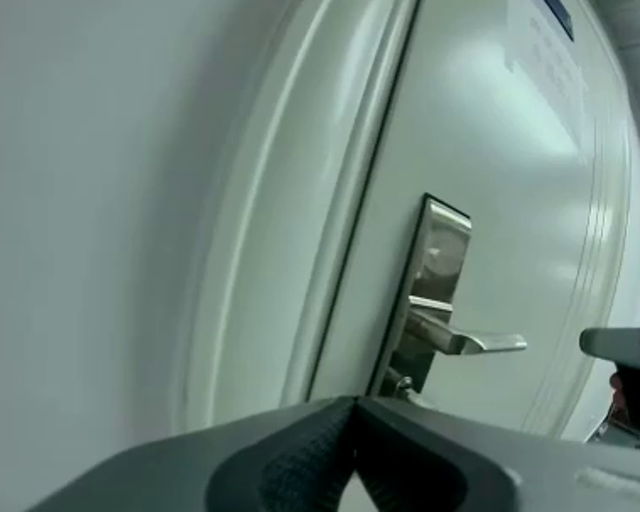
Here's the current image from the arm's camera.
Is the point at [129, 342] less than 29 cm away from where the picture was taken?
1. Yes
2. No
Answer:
1
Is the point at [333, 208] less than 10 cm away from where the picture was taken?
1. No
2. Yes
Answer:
1
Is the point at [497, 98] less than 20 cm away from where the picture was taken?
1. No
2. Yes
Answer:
1
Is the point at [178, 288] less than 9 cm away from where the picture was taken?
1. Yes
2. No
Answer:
2
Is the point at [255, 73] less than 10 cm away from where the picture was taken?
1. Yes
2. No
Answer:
2
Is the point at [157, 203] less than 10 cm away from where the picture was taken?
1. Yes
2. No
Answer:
2
